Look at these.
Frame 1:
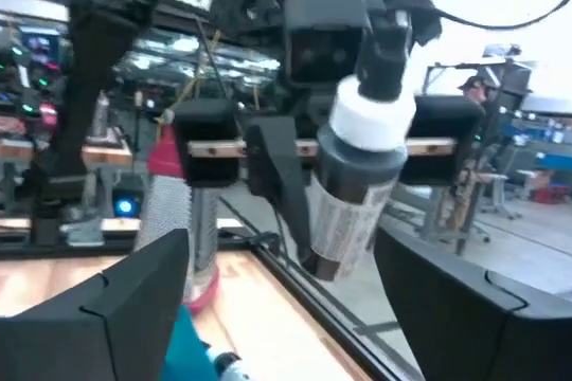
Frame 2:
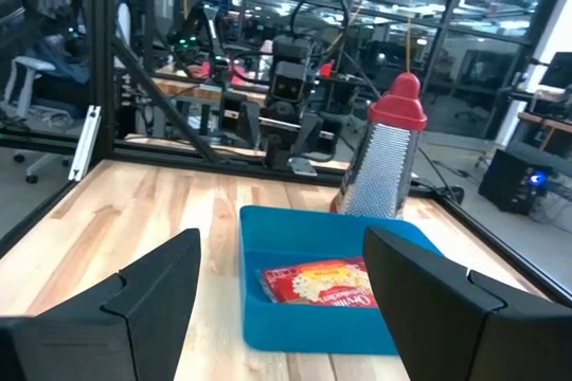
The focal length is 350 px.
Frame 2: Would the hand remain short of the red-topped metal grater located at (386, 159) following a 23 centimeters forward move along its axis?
Yes
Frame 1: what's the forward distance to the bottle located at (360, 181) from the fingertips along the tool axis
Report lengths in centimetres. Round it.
2 centimeters
